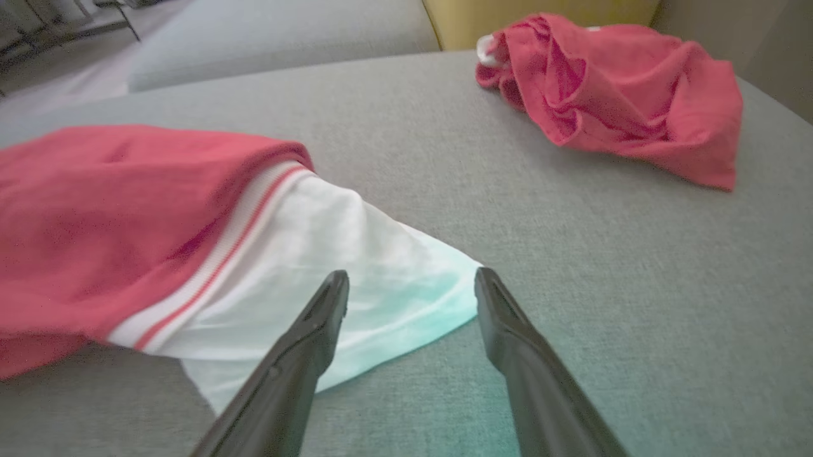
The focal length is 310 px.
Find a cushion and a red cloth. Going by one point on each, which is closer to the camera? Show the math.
Cushion: at (653, 265), depth ≈ 16.0 cm
Red cloth: at (625, 92), depth ≈ 18.0 cm
Compare the depths: 16.0 < 18.0
Answer: cushion
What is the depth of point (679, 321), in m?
0.143
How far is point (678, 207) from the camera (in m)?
0.181
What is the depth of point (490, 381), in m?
0.135
